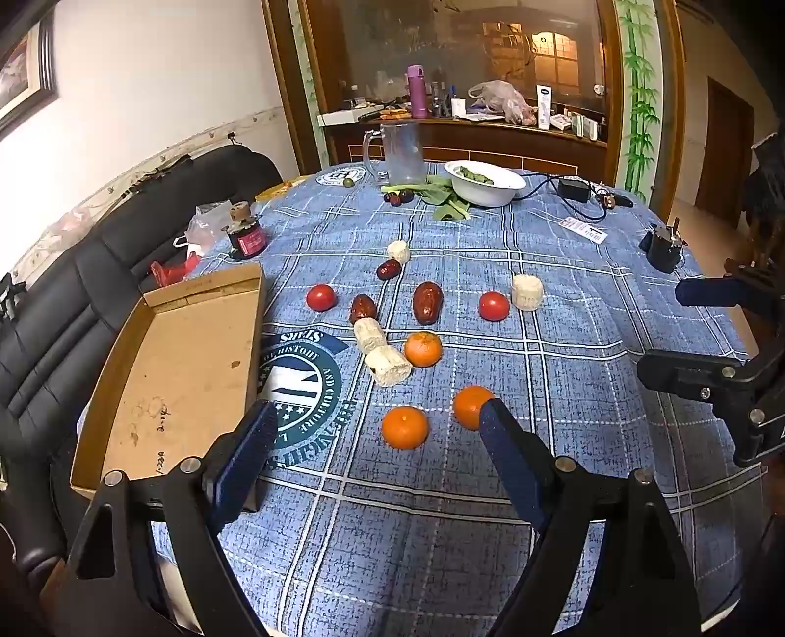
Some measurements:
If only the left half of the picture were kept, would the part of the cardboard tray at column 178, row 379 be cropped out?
no

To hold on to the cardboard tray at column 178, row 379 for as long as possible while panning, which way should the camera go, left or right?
left

